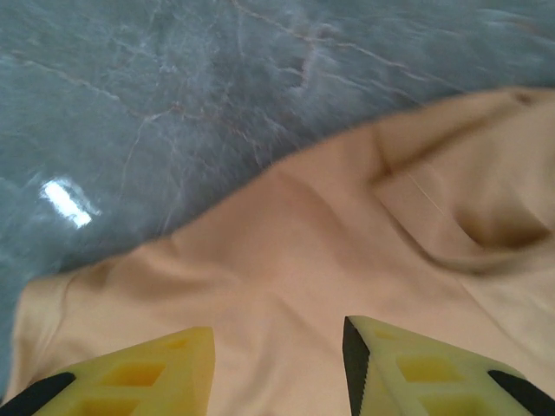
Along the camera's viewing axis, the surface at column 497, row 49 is 10.5cm out.
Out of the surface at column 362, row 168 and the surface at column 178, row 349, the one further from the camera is the surface at column 362, row 168.
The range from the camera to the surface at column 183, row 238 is 12.2cm.
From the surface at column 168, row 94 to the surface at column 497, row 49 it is 10.3cm.
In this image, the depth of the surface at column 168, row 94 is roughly 10.6cm.
